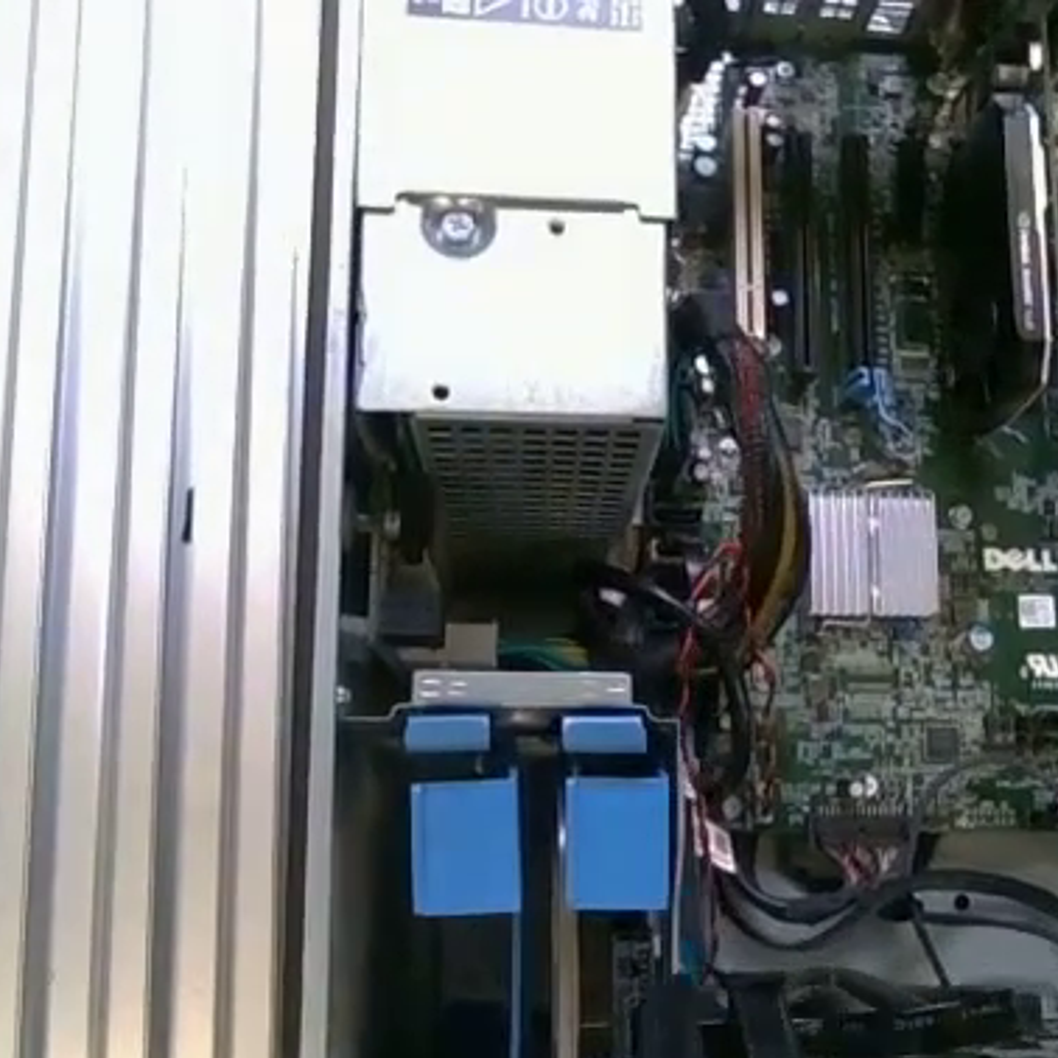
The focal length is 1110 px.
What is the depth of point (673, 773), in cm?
22.5
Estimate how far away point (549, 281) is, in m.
0.22
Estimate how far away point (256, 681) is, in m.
0.37
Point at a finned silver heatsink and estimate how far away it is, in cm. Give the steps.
Pixel: (877, 547)
Edge pixels: (874, 491), (874, 617)
Span in the image = 617 - 491 = 126 px
Physical span: about 4.3 cm
Distance = focal length * physical span / span in the image = 1110 * 4.3 / 126 = 37.9 cm
